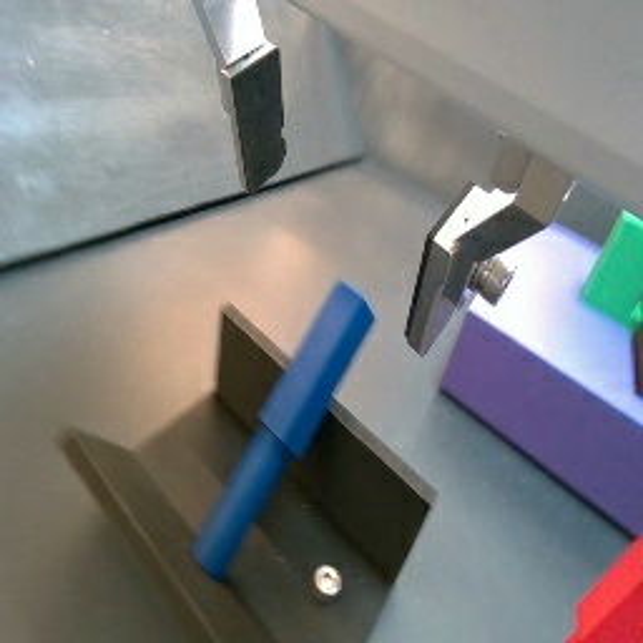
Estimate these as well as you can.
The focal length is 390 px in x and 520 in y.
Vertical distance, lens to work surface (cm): 17
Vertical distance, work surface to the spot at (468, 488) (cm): 0
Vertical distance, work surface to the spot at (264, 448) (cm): 5
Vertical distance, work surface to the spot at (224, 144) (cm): 3
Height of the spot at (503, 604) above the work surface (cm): 0
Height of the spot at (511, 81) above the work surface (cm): 16
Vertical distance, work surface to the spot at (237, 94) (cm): 13
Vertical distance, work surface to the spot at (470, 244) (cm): 13
